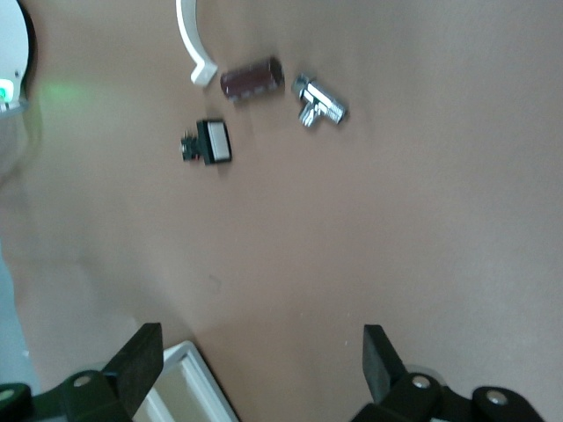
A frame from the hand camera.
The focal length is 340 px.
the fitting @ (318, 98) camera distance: 32.6 centimetres
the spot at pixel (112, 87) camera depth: 45.3 centimetres
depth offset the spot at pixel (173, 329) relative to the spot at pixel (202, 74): 13.2 centimetres
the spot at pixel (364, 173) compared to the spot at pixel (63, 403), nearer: The spot at pixel (63, 403)
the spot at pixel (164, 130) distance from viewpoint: 43.3 centimetres
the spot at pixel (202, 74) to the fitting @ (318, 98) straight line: 13.8 centimetres
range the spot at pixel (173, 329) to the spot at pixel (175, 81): 34.6 centimetres
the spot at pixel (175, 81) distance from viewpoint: 40.9 centimetres
